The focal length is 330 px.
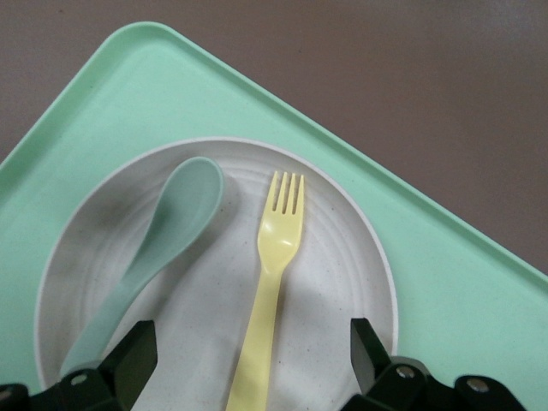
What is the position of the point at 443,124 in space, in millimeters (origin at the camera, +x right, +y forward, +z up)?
(111, 218, 54)

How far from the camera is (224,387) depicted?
0.638ft

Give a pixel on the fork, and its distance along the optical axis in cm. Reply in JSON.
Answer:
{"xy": [270, 292], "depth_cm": 19.7}

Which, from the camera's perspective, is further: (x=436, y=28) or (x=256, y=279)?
(x=436, y=28)

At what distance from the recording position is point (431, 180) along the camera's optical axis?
21.2 centimetres

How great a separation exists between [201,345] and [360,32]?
235 mm

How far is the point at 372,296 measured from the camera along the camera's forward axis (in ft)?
0.639

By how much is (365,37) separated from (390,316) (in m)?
0.188

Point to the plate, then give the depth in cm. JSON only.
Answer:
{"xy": [215, 283], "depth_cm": 20.5}

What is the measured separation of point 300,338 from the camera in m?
0.197

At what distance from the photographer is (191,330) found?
0.660ft

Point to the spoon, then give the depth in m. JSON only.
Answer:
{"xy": [155, 248], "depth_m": 0.191}

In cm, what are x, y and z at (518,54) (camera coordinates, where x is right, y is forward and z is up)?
(16.4, 22.3, 10.3)

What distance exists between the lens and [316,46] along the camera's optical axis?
0.768 ft

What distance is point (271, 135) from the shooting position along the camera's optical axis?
0.725ft

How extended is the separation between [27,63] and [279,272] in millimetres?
246

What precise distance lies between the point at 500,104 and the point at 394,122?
0.232ft

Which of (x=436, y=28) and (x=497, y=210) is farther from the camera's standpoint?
(x=436, y=28)

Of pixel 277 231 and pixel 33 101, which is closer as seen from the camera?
pixel 277 231

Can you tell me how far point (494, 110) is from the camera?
0.713 feet
